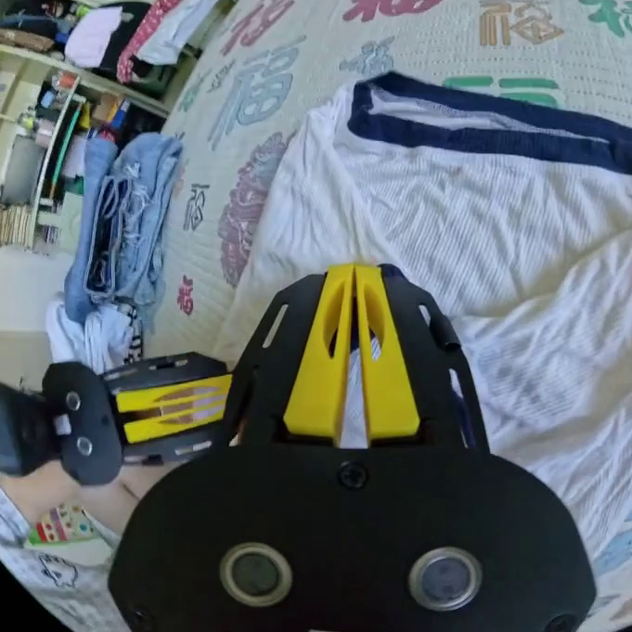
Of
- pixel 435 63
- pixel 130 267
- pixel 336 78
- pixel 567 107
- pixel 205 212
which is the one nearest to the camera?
pixel 567 107

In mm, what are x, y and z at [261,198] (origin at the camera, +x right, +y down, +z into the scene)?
(-59, -118, 247)

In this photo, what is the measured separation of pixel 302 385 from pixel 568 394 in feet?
0.520

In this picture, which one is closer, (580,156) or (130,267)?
(580,156)

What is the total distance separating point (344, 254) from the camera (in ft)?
0.606

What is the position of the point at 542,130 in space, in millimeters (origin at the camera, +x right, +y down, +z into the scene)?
(142, -115, 94)

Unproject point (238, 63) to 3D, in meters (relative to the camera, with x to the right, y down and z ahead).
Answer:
(-0.155, -0.410, 0.298)

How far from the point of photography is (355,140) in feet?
0.588

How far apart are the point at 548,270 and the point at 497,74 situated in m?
0.152

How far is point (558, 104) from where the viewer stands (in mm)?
81

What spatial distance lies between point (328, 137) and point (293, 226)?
8.5cm

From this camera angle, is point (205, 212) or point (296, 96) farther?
point (205, 212)

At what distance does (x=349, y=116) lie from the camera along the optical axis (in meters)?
0.180

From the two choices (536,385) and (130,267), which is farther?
(130,267)

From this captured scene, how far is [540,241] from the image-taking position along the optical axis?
110mm

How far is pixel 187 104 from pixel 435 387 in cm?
64.9

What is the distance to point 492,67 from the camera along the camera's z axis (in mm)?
103

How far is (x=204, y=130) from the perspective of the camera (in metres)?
0.334

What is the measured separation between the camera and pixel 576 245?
0.096m

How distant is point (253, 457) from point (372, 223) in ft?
0.535

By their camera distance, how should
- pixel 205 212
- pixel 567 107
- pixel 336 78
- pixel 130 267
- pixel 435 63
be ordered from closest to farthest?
1. pixel 567 107
2. pixel 435 63
3. pixel 336 78
4. pixel 205 212
5. pixel 130 267

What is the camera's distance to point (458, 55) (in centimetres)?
11.6

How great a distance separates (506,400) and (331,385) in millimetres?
130
